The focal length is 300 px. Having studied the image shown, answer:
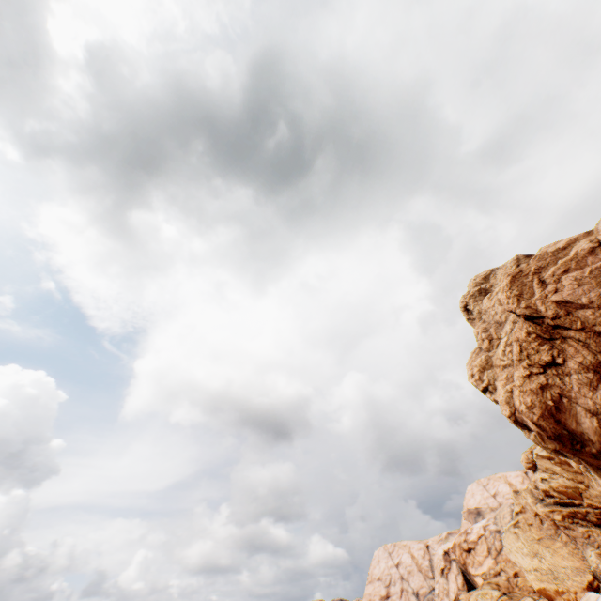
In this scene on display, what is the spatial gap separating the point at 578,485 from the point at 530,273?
45.8 m

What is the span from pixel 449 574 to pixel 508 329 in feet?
292

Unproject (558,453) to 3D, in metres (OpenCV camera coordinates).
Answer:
(18.03, 10.67, 21.02)

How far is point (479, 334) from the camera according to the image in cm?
2467

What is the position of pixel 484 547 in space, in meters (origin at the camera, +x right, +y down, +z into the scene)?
(43.72, 58.70, 71.56)

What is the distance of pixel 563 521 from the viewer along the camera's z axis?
4653cm

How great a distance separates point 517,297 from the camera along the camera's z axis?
18.8m

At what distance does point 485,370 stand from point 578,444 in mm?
7430

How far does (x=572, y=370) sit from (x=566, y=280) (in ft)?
16.3

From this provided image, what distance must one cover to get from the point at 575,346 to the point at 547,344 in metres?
1.37

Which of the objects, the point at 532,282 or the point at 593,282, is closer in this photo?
the point at 593,282

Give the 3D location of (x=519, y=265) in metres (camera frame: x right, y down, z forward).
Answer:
(21.79, -3.50, 29.86)

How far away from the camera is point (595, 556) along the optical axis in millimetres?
43500

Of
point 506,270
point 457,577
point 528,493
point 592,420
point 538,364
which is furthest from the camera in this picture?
point 457,577

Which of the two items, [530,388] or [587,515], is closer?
[530,388]

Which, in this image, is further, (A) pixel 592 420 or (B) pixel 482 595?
(B) pixel 482 595

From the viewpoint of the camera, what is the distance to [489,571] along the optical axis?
221 ft

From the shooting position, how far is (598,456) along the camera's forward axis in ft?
52.5

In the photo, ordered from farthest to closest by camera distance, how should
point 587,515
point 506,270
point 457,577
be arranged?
point 457,577, point 587,515, point 506,270

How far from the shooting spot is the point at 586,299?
15.8 metres

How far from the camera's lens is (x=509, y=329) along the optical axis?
71.4 feet

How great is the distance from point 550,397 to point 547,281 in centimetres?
670

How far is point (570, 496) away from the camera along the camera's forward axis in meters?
45.2
